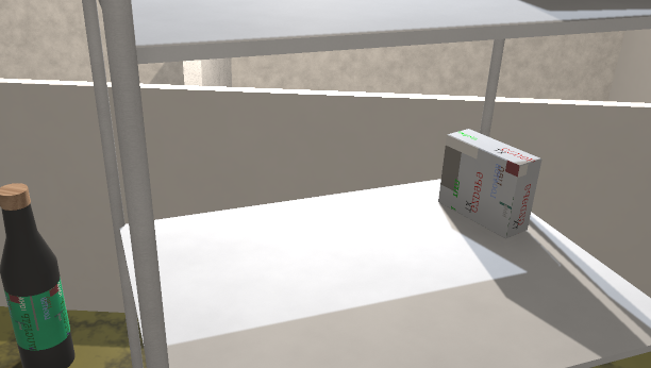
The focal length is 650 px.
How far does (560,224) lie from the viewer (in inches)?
40.43

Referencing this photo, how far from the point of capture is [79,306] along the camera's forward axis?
3.702 feet

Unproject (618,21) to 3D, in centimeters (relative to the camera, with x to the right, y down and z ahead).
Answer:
(14.6, -8.1, 33.1)

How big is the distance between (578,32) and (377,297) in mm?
258

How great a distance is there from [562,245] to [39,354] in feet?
1.901

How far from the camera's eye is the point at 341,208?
639mm

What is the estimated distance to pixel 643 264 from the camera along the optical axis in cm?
105.3

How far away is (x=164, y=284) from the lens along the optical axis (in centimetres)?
51.2

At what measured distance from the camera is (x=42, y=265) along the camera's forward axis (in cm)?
69.7

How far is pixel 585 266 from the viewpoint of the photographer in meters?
0.559

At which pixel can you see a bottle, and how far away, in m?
(33, 288), 0.696 m

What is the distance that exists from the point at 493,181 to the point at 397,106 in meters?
0.379

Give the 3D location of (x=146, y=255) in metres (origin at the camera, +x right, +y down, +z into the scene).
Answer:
(-0.079, 0.032, 0.283)

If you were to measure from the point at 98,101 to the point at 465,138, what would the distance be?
0.332 m

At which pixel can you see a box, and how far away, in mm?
[488,182], 598 mm

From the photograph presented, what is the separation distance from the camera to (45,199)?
40.85 inches
